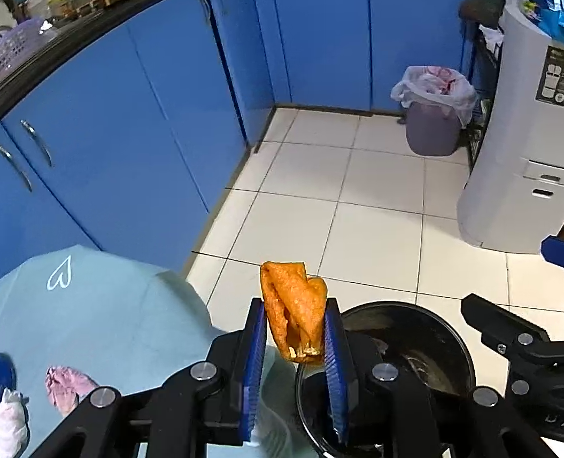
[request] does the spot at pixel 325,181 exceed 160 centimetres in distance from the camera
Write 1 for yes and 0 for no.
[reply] 0
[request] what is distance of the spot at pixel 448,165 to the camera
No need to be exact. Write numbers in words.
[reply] one hundred sixteen centimetres
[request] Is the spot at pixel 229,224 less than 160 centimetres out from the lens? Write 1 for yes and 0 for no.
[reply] 1
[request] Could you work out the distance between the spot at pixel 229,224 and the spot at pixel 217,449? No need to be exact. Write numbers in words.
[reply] ninety-six centimetres
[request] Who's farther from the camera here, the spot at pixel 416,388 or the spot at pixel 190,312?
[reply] the spot at pixel 190,312
